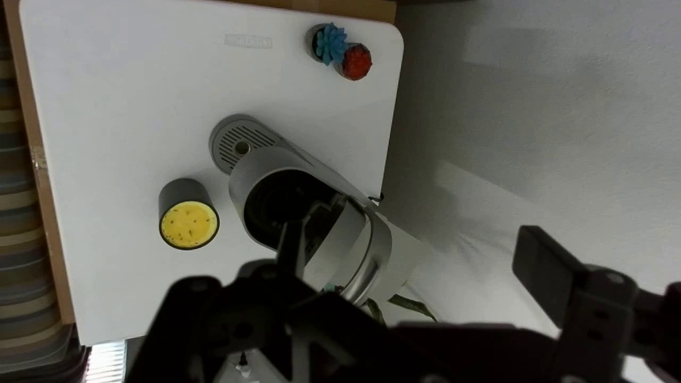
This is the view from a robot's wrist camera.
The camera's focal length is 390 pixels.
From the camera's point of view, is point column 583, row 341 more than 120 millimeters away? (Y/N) N.
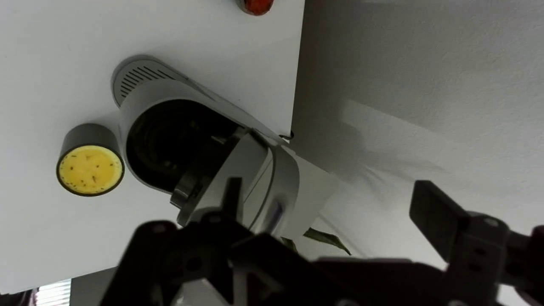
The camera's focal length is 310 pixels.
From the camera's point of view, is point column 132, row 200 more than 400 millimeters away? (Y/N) Y.
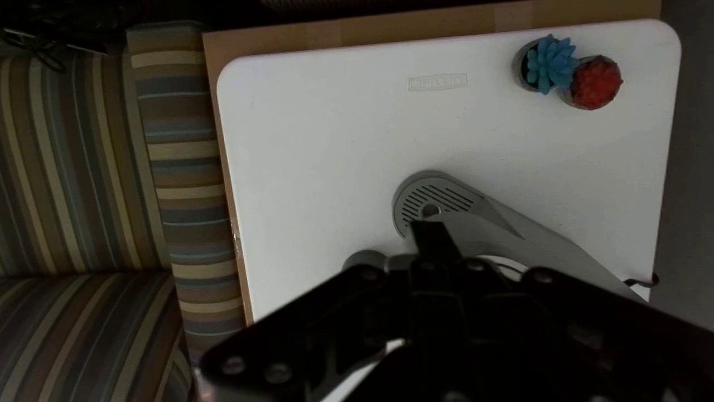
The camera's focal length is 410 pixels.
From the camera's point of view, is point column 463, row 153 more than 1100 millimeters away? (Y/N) N.
